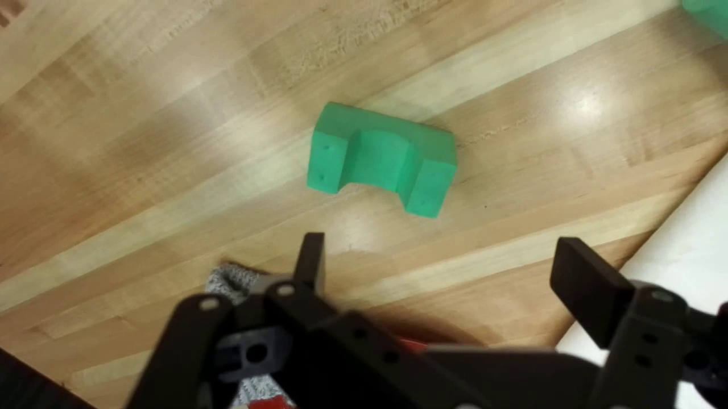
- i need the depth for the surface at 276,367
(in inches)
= 4.5
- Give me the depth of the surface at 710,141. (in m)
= 0.223
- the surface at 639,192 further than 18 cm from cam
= Yes
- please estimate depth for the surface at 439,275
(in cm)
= 30.7
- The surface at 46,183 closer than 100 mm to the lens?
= No
